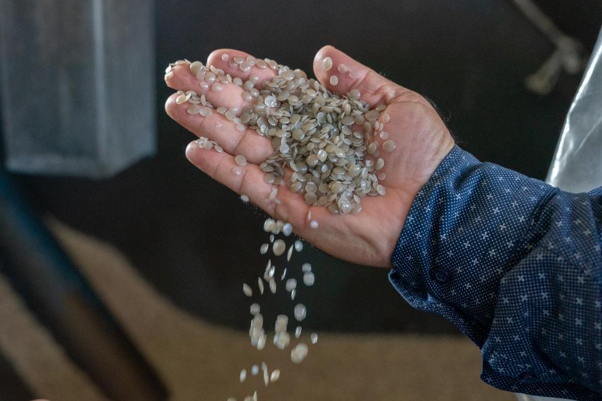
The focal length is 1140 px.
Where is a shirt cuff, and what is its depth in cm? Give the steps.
Location: (466, 238)
Edges: (430, 311), (501, 167)
Size in the image = √((501 − 430)² + (311 − 167)²) = 161 px
Real size ≈ 10.5 cm
Depth = focal length × real size ÷ size in the image = 1140 × 10.5 ÷ 161 = 74.3 cm
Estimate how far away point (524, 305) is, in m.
0.701
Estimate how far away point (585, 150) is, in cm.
84.2
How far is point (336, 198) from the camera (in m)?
0.783
